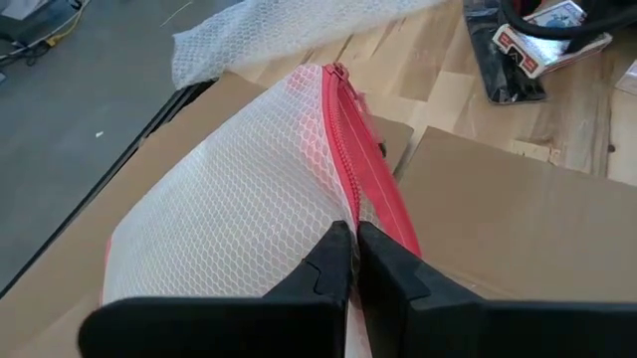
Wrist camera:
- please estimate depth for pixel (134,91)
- Maybe 2.01 metres.
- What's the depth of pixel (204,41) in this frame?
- About 0.44 metres.
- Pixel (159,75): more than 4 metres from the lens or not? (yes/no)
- no
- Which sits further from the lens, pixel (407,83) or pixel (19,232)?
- Looks like pixel (19,232).
